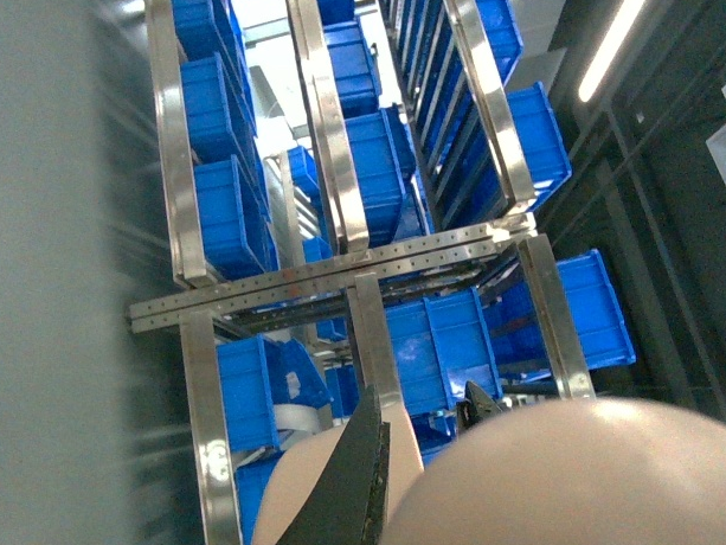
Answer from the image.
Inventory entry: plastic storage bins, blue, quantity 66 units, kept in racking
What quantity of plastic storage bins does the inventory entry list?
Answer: The entry lists 66 units of plastic storage bins.
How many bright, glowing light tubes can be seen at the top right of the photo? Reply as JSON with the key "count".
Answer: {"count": 1}
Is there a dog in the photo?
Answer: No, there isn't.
In three-dimensional space, how far apart are the spot at column 199, row 2 and the spot at pixel column 577, row 481? Use a full sentence.
Answer: The distance from the spot at column 199, row 2 to the spot at pixel column 577, row 481 is 2.24 metres.
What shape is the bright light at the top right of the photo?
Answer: A long, thin bar
In the actual world, the spot at column 544, row 263 is how far from the spot at column 219, row 462? Use a full sentence.
Answer: In the real scene, the spot at column 544, row 263 and the spot at column 219, row 462 are separated by 1.16 metres, point to point.
What's the camera's distance to the spot at column 219, row 462? Use a full sentence.
Answer: The camera depth at the spot at column 219, row 462 is 1.44 metres.
What's the distance from my viewpoint to the spot at column 430, row 361? Use a full sentence.
Answer: The camera is separated from the spot at column 430, row 361 by 1.47 metres.
